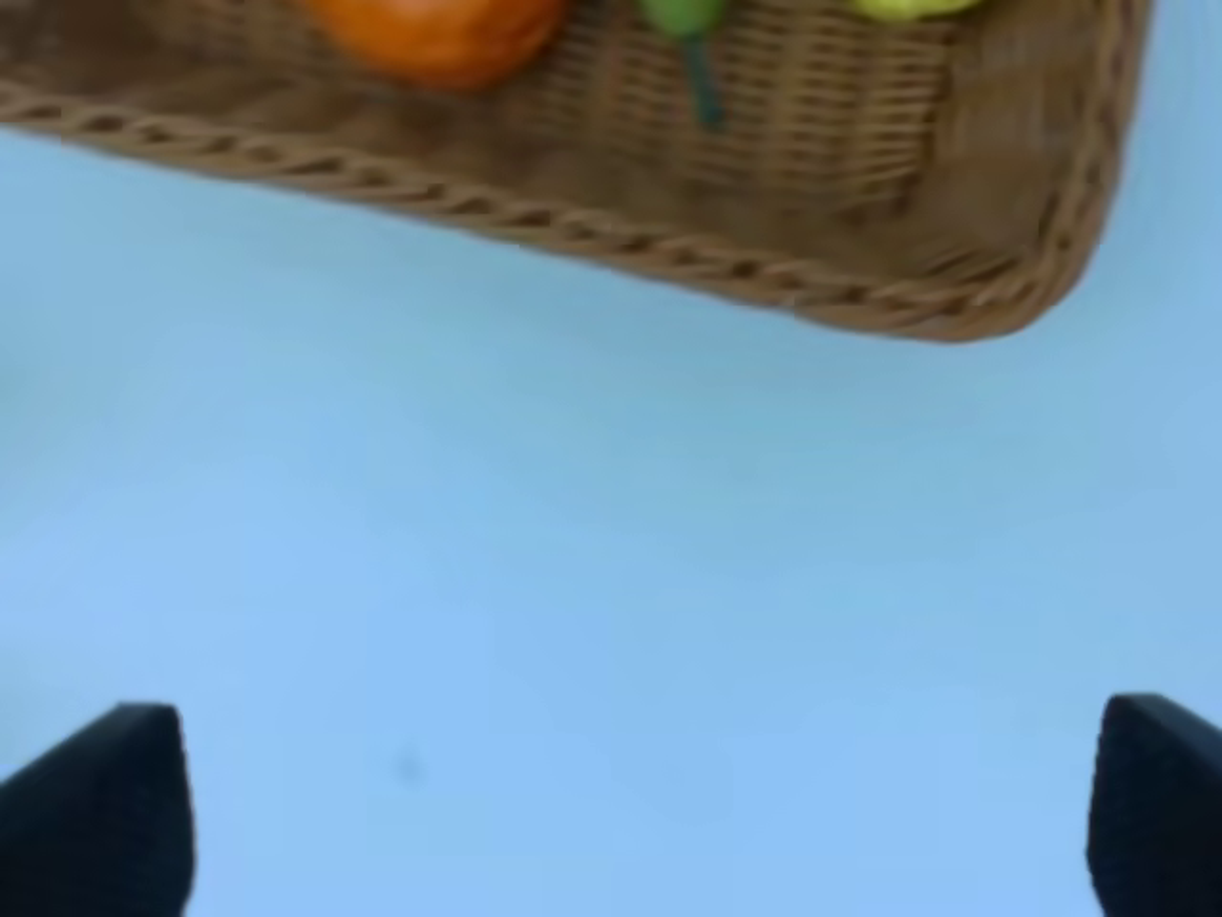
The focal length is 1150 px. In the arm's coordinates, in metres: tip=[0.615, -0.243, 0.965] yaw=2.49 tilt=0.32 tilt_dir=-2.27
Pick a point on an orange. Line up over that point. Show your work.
Orange: at (434, 29)
Going straight down, the gripper lands at: (610, 516)
Gap right in the image ≈ -0.044 m
Gap up in the image ≈ 0.129 m
Image right, in the arm's axes = (cos(yaw), sin(yaw)) = (cos(2.49), sin(2.49)) = (-0.795, 0.606)
Image up, in the arm's axes = (-sin(yaw), cos(yaw)) = (-0.606, -0.795)
Move = gap right · image right + gap up · image up = -0.044 · (-0.795, 0.606) + 0.129 · (-0.606, -0.795) = (-0.043, -0.129) m
Target = tip + move = (0.615, -0.243) + (-0.043, -0.129) = (0.572, -0.372) m
Distance to move = √((-0.043)² + (-0.129)²) = 0.136 m
Already lined up (within 0.02 m)? 0.136 ≥ 0.02, so no
